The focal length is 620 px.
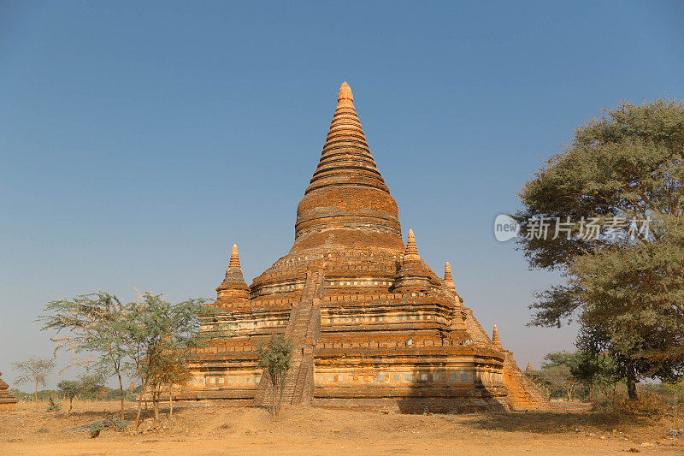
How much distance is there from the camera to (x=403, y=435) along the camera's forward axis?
2086 centimetres

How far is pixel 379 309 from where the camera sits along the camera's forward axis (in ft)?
112

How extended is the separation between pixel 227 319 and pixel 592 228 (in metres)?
22.3

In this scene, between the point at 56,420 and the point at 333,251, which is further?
the point at 333,251

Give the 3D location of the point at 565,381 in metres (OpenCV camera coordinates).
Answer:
(20.15, 13.87, 55.50)

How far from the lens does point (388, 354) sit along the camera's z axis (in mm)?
28938

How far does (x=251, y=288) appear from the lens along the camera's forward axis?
41844mm

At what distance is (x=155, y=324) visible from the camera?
2377 cm

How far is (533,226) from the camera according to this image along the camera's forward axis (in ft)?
83.0

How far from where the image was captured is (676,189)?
21.5m

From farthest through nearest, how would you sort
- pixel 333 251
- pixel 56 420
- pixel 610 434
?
1. pixel 333 251
2. pixel 56 420
3. pixel 610 434

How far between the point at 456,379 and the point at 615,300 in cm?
1050

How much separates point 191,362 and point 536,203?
1842 cm

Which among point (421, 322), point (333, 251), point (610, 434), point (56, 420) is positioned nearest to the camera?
point (610, 434)

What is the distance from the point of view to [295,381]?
28.7 metres

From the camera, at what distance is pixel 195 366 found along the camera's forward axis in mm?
31469

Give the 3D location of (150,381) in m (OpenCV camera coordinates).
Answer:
(-8.43, 6.75, 27.17)

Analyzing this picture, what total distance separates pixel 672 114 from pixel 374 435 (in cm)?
1526

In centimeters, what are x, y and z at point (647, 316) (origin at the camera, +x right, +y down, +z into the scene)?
(891, 259, 1795)

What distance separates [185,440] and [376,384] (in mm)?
10523

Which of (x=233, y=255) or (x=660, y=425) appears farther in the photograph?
(x=233, y=255)

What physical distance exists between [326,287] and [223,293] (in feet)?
28.3

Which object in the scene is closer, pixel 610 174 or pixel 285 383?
pixel 610 174
